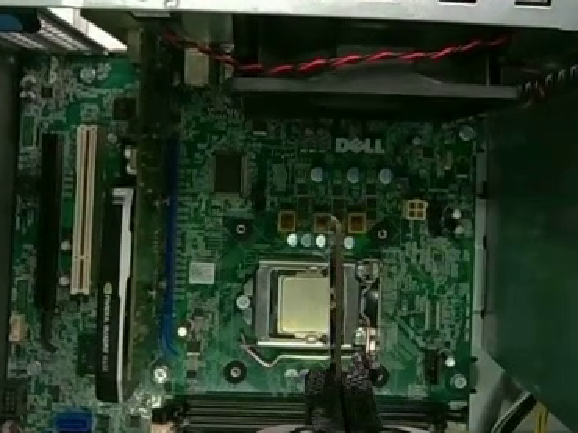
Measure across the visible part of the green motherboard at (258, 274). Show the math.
Actual size: about 24.2 cm
Endpoints: (13, 270), (472, 278)
Apparent size = sqrt((472 - 13)^2 + (278 - 270)^2) = 459 px
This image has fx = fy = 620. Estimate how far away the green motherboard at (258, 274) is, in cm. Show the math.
Depth = focal length * actual size / apparent size = 620 * 24.2 / 459 = 32.7 cm
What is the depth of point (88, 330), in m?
0.322
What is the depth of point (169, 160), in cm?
30.4
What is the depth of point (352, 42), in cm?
18.6
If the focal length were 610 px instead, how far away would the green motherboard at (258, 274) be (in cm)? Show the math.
Depth = focal length * actual size / apparent size = 610 * 24.2 / 459 = 32.2 cm
